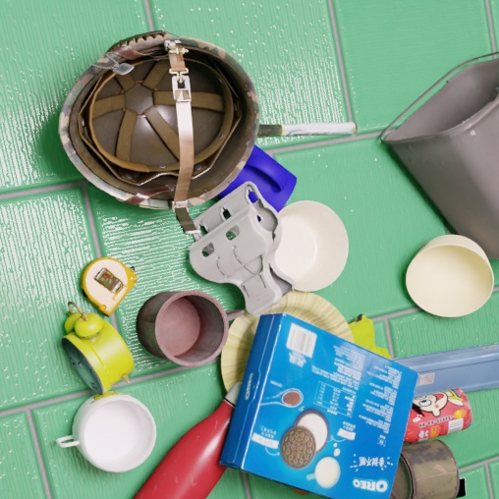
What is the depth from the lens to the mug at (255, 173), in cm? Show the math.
Edges: (257, 146), (219, 198)
Real span across the view ≈ 8.0 cm
Apparent span = √((257 − 219)² + (198 − 146)²) = 64 px
Focal length ≈ 900 px
Depth = focal length × real span / apparent span = 900 × 8.0 / 64 = 112.5 cm
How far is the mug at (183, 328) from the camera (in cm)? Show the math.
Edges: (138, 313), (243, 313)
Real span across the view ≈ 12.9 cm
Apparent span = 243 − 138 = 105 px
Depth = focal length × real span / apparent span = 900 × 12.9 / 105 = 110.6 cm
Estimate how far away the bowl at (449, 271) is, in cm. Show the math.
Edges: (404, 277), (494, 277)
Real span across the view ≈ 12.5 cm
Apparent span = 494 − 404 = 90 px
Depth = focal length × real span / apparent span = 900 × 12.5 / 90 = 125.0 cm
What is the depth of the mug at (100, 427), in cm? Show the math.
Edges: (77, 409), (152, 452)
Real span across the view ≈ 10.4 cm
Apparent span = √((152 − 77)² + (452 − 409)²) = 86 px
Depth = focal length × real span / apparent span = 900 × 10.4 / 86 = 108.8 cm
